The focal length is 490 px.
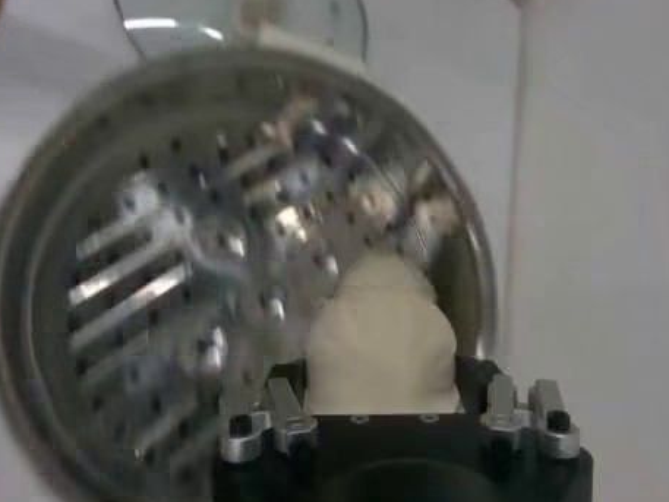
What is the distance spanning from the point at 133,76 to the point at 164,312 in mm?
147

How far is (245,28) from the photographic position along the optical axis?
539 mm

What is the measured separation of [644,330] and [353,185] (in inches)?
11.74

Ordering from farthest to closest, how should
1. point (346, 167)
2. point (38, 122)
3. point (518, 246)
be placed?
point (518, 246) > point (38, 122) > point (346, 167)

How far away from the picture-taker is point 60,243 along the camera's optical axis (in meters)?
0.299

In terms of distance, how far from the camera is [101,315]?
1.017 feet

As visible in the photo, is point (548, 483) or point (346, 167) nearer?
point (548, 483)

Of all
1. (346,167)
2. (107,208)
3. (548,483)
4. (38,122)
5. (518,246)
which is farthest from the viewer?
(518,246)

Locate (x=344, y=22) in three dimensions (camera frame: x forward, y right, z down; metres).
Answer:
(0.602, 0.014, -0.282)

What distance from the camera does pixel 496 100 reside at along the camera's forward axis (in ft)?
2.048

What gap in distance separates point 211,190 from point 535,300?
392 millimetres

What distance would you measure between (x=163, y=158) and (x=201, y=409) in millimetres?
170

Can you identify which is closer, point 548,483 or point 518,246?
point 548,483

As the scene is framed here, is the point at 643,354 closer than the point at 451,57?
Yes

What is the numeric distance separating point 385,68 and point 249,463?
544mm

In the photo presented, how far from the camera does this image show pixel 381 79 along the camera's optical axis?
58.6cm

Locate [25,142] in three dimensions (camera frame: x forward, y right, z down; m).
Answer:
(0.459, -0.282, -0.099)

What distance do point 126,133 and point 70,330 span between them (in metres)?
0.124

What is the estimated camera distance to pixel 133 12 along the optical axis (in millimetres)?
522

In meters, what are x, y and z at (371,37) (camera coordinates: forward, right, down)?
(0.603, 0.046, -0.265)

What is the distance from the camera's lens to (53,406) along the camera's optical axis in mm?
276

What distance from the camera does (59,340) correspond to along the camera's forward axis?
29.3cm

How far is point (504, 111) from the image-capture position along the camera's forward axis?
0.624m
